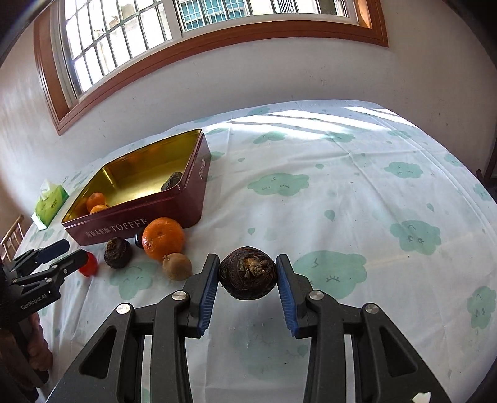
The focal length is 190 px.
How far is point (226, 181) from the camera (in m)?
0.246
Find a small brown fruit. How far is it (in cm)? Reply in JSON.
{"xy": [176, 266], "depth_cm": 14.1}
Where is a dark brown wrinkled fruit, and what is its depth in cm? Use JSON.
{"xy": [247, 272], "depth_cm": 10.5}
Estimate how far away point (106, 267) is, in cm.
17.7
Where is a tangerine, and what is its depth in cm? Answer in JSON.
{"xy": [163, 238], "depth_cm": 15.4}
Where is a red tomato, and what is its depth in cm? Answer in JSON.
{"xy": [90, 269], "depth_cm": 16.3}
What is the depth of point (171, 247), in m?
0.156
